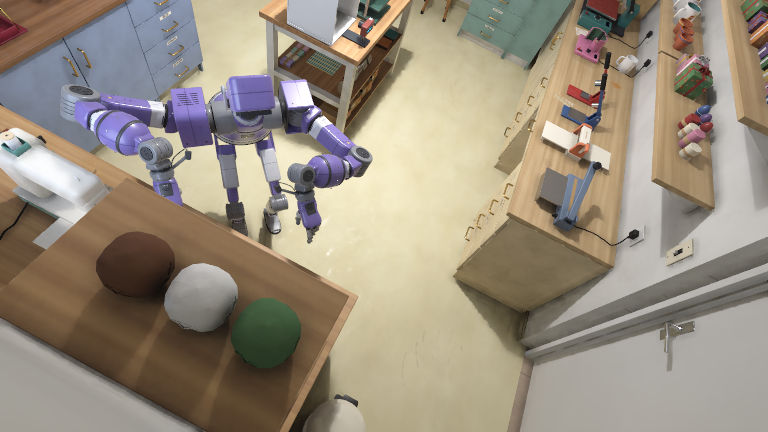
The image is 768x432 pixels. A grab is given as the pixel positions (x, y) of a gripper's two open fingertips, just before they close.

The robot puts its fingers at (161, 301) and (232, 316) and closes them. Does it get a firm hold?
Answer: Yes

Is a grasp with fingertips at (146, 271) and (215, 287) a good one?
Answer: No

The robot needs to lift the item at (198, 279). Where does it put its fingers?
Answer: [[194, 333], [227, 270]]

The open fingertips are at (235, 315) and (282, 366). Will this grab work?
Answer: Yes

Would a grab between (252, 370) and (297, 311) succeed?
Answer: Yes

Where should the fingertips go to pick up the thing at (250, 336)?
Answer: [[251, 368], [292, 307]]

